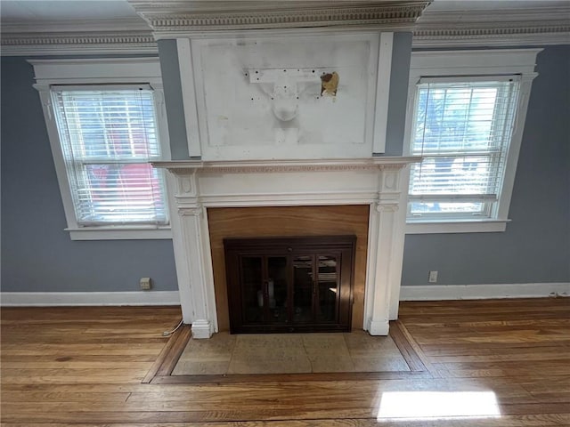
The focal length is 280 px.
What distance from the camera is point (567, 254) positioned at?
103 inches

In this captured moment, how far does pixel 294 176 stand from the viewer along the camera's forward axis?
1994 millimetres

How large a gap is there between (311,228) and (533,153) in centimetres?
207

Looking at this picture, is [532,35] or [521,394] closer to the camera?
[521,394]

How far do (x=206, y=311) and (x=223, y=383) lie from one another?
0.57 m

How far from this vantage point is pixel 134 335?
2273mm

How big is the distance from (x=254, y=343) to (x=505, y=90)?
9.45 ft

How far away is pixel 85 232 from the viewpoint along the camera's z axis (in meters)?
2.54

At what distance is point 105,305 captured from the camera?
2.71 meters

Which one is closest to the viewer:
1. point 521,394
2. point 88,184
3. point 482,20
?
point 521,394

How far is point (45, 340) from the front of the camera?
2244 millimetres

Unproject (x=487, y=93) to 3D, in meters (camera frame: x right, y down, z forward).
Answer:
(1.68, -0.99, 2.30)

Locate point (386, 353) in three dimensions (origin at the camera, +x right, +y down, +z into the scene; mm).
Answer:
(730, 1013, 2012)

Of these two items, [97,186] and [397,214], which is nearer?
[397,214]

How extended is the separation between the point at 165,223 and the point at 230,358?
129 centimetres

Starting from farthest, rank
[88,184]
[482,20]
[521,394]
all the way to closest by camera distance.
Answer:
[88,184], [482,20], [521,394]

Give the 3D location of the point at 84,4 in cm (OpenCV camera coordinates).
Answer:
(-134, -140, 186)

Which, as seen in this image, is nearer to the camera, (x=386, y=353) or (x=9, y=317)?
(x=386, y=353)

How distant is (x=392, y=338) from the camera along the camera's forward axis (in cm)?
217

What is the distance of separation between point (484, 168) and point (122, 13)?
3138 mm

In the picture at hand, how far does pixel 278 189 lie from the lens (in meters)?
2.02

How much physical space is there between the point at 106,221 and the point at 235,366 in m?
1.73

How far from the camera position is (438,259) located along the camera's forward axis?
263 cm
